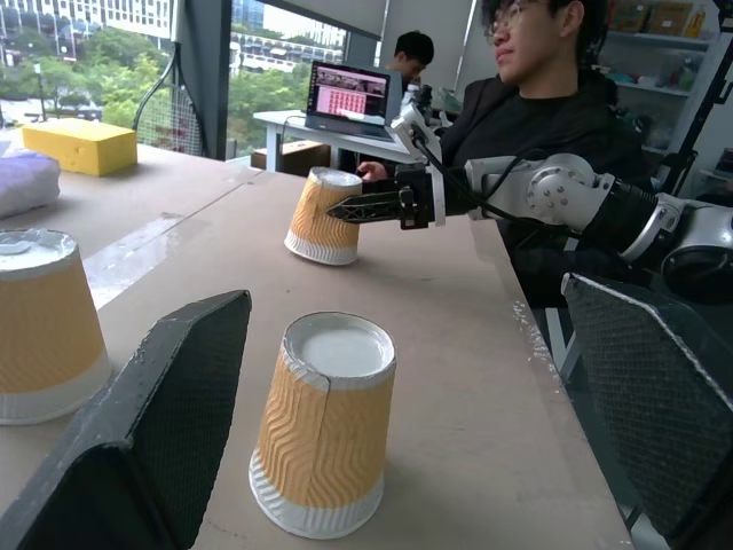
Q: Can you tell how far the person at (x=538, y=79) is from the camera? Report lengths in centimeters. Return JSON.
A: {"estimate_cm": 87.5}
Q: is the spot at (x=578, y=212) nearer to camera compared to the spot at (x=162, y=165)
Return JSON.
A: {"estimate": true}
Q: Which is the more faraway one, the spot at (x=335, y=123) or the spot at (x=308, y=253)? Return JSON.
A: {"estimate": "spot at (x=335, y=123)"}
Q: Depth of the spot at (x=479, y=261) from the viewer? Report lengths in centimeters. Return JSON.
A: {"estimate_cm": 55.1}
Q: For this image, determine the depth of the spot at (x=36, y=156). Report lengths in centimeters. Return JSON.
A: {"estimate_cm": 47.7}
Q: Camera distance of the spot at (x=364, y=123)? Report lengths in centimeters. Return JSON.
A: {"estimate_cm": 157.5}
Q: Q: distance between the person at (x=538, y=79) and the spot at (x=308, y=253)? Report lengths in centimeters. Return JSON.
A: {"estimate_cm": 67.2}
